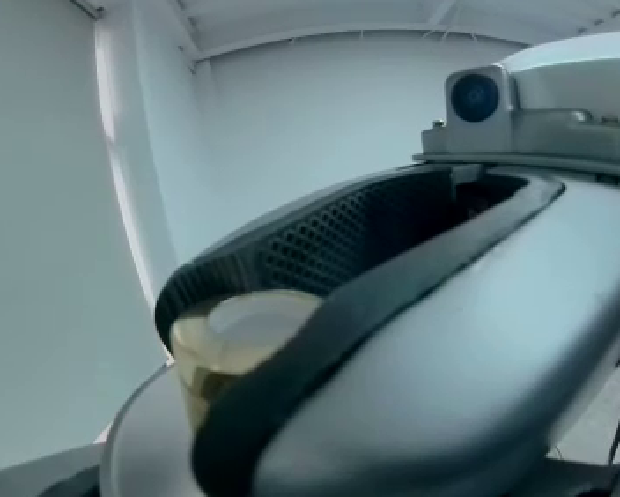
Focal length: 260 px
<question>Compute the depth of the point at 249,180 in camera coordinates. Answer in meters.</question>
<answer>2.208m</answer>
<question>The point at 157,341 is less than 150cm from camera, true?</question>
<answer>Yes</answer>
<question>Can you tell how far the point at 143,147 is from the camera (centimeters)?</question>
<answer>112.3cm</answer>
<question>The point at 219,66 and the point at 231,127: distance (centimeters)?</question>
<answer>61.0cm</answer>
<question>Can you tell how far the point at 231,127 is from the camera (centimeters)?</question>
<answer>215.9cm</answer>
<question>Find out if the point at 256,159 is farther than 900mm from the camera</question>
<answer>Yes</answer>
